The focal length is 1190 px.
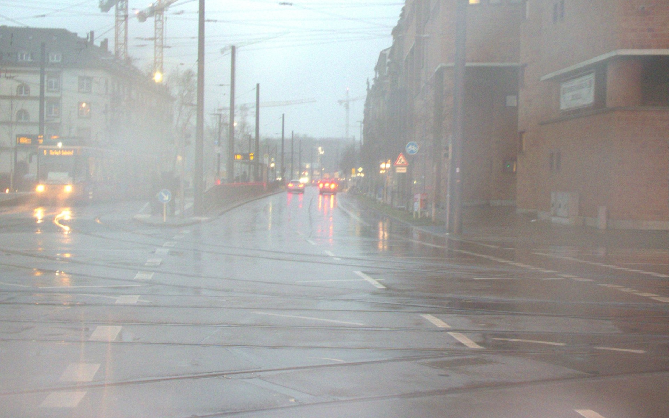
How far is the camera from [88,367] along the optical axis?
9929 mm

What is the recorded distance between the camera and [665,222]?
43.5 m

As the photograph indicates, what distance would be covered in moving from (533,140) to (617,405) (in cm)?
5290

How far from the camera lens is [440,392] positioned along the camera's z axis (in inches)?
357

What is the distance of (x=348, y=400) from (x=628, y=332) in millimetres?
4877

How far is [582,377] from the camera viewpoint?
9787mm

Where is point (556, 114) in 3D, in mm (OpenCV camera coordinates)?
(10946, -4403, 58284)

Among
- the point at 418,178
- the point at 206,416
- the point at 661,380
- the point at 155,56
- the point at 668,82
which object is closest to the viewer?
the point at 206,416

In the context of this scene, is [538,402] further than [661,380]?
No

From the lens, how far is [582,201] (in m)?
48.4

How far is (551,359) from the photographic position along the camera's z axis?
10823 millimetres

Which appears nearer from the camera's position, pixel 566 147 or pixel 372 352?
pixel 372 352

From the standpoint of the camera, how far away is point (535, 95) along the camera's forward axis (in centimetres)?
5944

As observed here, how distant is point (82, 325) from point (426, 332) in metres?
3.68

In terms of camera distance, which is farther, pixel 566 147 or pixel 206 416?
pixel 566 147

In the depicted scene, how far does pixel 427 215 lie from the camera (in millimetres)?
57473

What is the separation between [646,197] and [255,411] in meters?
37.5

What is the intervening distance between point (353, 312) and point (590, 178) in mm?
35813

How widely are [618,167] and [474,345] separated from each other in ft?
113

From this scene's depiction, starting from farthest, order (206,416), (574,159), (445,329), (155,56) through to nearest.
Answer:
(574,159) > (155,56) > (445,329) > (206,416)

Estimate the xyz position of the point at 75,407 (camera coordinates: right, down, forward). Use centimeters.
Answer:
(-175, 137, 815)

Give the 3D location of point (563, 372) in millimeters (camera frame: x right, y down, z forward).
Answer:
(1946, 1405, 10031)

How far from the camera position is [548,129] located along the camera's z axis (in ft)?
192
